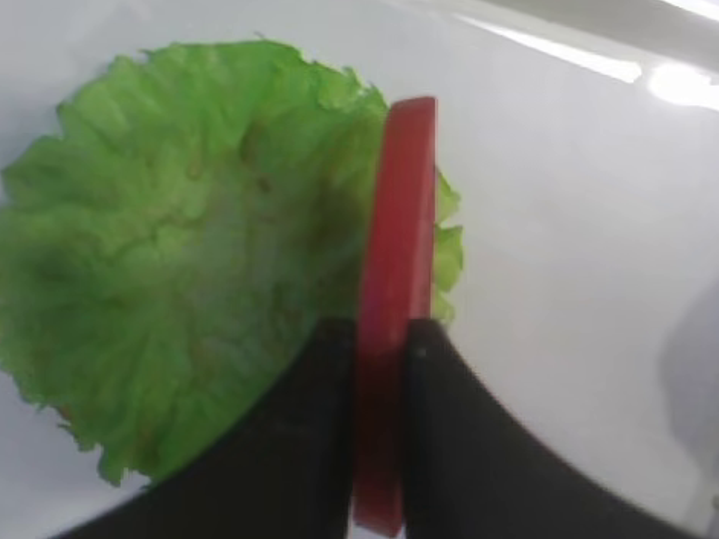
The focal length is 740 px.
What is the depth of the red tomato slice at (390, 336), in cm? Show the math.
Actual size ≈ 7.0 cm
Edges: (367, 527), (420, 99)
Apparent size = √((420 − 367)² + (527 − 99)²) = 431 px
Distance = focal length × actual size ÷ apparent size = 740 × 7.0 ÷ 431 = 12.0 cm
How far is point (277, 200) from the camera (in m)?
0.20
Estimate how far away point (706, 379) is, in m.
0.22
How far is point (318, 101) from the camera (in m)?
0.19
